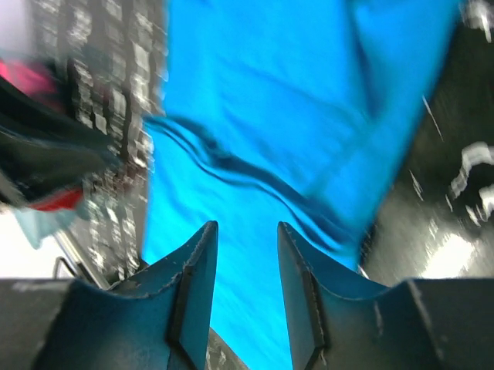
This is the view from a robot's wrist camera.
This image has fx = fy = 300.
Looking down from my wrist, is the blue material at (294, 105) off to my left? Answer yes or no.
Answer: no
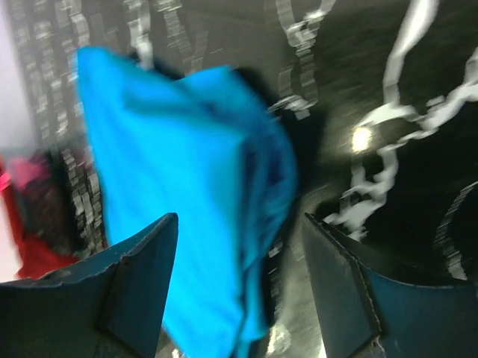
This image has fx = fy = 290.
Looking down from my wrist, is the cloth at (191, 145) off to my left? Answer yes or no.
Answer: yes
